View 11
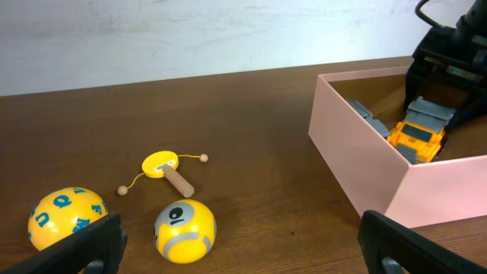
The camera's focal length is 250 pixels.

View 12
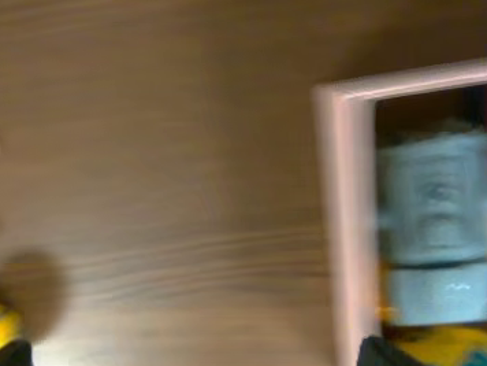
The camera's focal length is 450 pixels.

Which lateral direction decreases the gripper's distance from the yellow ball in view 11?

Left.

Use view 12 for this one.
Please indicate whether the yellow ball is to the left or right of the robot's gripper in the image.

Right.

